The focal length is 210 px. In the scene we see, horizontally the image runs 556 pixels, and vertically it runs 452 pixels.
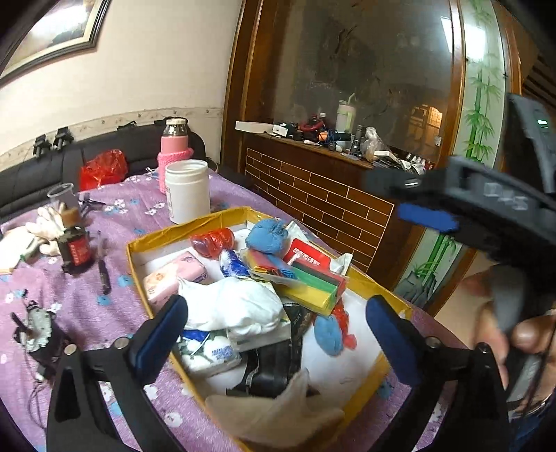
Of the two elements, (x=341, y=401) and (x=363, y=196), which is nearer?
(x=341, y=401)

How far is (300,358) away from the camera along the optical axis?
191 millimetres

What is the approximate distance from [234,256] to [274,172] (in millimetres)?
955

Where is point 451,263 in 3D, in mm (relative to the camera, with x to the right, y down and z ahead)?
(780, 131, 716)

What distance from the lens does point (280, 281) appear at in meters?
0.222

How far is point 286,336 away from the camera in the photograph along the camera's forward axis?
0.559 ft

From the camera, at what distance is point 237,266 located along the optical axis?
9.79 inches

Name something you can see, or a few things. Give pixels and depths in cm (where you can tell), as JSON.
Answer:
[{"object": "white cloth", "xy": [229, 306], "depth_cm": 14.5}, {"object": "small dark bottle", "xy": [75, 247]}, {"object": "blue knitted cloth", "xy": [268, 236], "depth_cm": 26.9}, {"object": "brick-faced counter", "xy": [330, 195], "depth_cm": 92.8}, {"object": "pink bottle", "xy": [176, 153], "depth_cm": 42.9}, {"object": "red bag", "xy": [212, 242], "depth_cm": 29.7}]

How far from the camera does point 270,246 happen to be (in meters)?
0.267

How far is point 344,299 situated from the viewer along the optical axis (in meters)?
0.272

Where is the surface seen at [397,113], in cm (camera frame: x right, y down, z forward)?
(54.3, -54.0, 73.8)

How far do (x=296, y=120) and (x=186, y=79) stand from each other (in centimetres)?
99.6

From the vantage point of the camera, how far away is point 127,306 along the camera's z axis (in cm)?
20.5

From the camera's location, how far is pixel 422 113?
2.103 ft

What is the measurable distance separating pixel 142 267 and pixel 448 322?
4.088 ft

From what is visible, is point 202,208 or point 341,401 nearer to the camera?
point 341,401

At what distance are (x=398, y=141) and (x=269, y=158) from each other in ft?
2.273

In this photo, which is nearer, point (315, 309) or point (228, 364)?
point (228, 364)
